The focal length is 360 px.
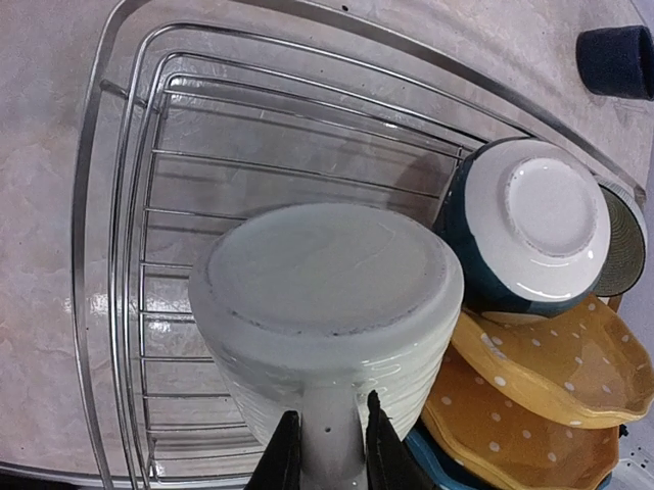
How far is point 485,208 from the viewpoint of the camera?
168mm

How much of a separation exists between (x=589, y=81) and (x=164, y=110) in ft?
1.43

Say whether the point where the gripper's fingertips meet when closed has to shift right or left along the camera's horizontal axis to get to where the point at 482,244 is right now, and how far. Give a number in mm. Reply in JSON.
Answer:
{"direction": "right", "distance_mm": 75}

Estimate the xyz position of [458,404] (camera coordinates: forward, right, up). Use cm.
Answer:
(20.7, 8.4, -10.3)

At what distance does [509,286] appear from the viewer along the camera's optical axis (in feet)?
0.54

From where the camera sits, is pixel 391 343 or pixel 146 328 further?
pixel 146 328

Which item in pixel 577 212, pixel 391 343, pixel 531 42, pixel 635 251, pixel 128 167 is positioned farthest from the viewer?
pixel 531 42

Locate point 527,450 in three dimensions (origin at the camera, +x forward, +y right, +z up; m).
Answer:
(0.182, 0.129, -0.132)

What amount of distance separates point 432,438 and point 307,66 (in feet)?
0.78

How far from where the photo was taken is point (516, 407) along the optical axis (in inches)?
8.42

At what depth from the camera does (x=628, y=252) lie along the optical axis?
0.21 m

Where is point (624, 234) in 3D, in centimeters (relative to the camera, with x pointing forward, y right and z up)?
(21.1, 22.7, 0.9)

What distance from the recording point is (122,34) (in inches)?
6.14

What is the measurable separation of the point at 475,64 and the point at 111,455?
43.7cm

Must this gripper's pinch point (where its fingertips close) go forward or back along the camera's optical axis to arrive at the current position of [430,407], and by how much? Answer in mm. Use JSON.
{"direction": "forward", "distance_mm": 95}

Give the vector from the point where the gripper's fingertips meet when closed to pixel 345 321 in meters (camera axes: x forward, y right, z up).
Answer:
(0.006, 0.004, 0.029)

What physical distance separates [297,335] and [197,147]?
144 millimetres

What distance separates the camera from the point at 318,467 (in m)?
0.07

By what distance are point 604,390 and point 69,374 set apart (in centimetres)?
34.7

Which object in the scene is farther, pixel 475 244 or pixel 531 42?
pixel 531 42

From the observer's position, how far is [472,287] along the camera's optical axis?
18.3 centimetres

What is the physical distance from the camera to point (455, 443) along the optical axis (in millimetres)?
165

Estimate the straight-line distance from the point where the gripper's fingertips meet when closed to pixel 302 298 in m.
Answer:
0.04

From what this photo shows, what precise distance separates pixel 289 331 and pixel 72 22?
20.6 cm

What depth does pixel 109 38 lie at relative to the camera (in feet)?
0.50

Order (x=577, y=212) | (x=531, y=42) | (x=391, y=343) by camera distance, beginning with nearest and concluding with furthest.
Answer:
(x=391, y=343)
(x=577, y=212)
(x=531, y=42)
